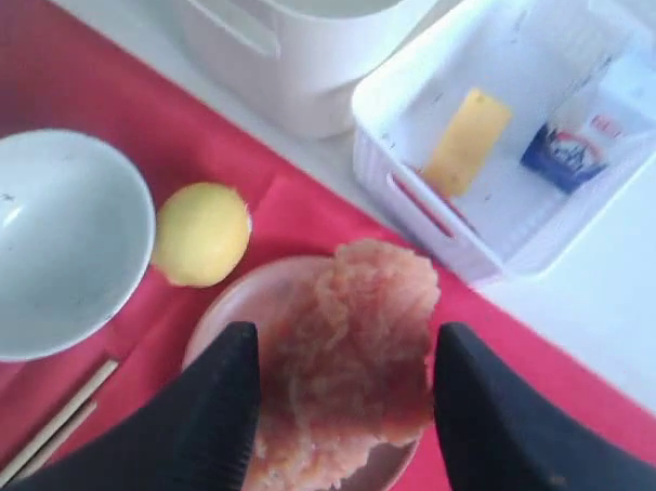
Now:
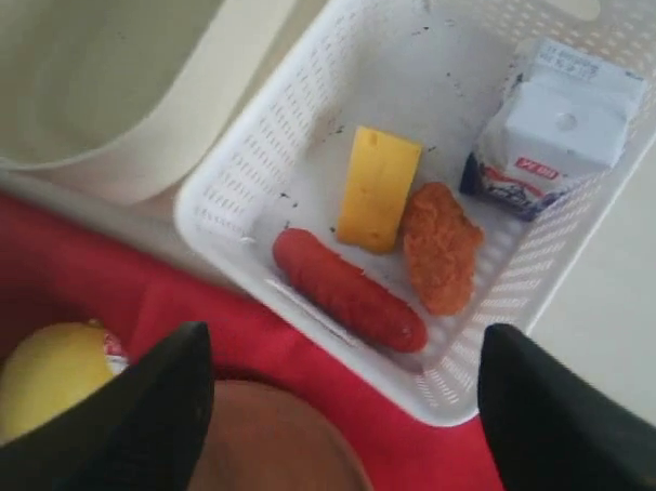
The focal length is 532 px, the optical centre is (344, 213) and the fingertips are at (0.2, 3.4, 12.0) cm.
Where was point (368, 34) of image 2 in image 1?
[480, 29]
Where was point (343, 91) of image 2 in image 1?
[451, 67]
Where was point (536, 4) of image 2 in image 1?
[603, 33]
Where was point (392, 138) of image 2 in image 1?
[493, 100]
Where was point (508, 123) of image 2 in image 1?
[600, 85]
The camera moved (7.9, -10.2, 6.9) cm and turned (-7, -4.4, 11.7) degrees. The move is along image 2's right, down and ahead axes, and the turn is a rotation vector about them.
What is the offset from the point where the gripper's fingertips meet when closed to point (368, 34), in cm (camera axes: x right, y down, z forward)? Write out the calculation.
Match in image 1: (480, 29)
Lens distortion: small
Without the rotation = (480, 29) rotated by (7, 4.4, -11.7) degrees = (483, -82)
Disparity in y = -82 − 34 = -116 px
Pixels from centre = -82 − 213 = -295 px
Depth = (focal length × move down − pixels from centre × move ahead) / disparity = (532 × (-10.2) − (-295) × 6.9) / (-116) = (-5426.4 − (-2035.5)) / (-116) = -3390.9 / (-116) = 29.2 cm
Right of the camera = (x − centre x) × depth / focal length = (368 − 344) × 29.2 / 532 = 1.3 cm
Down from the camera = (y − centre y) × depth / focal length = (34 − 213) × 29.2 / 532 = -9.8 cm
From the fingertips = (right, down, depth) − fingertips = (1.3, -9.8, 29.2) − (0.2, 3.4, 12.0) = (1.1, -13.2, 17.2) cm
Would the fingertips close on that exact spot? no
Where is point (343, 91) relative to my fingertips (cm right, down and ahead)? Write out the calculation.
Match in image 1: (451, 67)
Lens distortion: small
Without the rotation = (451, 67) rotated by (7, 4.4, -11.7) degrees = (459, -33)
Disparity in y = -33 − 91 = -124 px
Pixels from centre = -33 − 213 = -246 px
Depth = (focal length × move down − pixels from centre × move ahead) / disparity = (532 × (-10.2) − (-246) × 6.9) / (-124) = (-5426.4 − (-1697.4)) / (-124) = -3729 / (-124) = 30.1 cm
Right of the camera = (x − centre x) × depth / focal length = (343 − 344) × 30.1 / 532 = -0.1 cm
Down from the camera = (y − centre y) × depth / focal length = (91 − 213) × 30.1 / 532 = -6.9 cm
From the fingertips = (right, down, depth) − fingertips = (-0.1, -6.9, 30.1) − (0.2, 3.4, 12.0) = (-0.3, -10.3, 18.1) cm
Would the fingertips close on that exact spot? no
